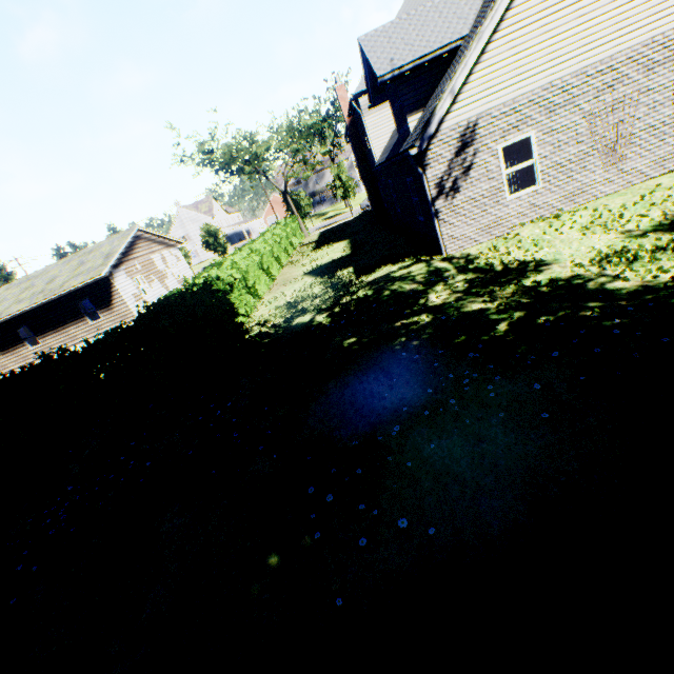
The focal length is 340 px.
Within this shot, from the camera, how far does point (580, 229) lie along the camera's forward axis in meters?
8.34

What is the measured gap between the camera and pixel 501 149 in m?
10.0

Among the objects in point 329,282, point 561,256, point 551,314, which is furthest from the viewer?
point 329,282

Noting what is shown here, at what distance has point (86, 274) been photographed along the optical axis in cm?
2066

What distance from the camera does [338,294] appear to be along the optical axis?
12.0 meters

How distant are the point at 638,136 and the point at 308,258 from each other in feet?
54.8

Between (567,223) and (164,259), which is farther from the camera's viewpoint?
(164,259)

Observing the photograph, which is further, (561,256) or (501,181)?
(501,181)

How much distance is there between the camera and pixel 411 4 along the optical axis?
19.2m

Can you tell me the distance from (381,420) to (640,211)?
8.47 m

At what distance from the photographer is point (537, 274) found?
7566mm

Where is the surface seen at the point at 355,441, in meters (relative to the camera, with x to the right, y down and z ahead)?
(0.27, 1.52, 4.89)

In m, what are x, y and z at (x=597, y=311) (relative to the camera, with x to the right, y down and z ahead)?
(4.26, -0.42, 5.51)

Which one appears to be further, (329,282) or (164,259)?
(164,259)

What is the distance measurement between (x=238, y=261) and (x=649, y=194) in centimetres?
1494

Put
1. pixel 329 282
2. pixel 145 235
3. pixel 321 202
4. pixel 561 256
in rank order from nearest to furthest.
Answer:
pixel 561 256 → pixel 329 282 → pixel 145 235 → pixel 321 202

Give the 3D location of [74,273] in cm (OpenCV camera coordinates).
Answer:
(-1704, -413, 2186)

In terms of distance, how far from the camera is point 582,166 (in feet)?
32.6

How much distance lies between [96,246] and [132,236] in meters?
3.27

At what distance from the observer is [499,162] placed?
9875mm

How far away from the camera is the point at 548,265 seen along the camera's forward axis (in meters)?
7.76

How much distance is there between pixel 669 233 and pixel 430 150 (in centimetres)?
598

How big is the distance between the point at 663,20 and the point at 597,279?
26.2 ft
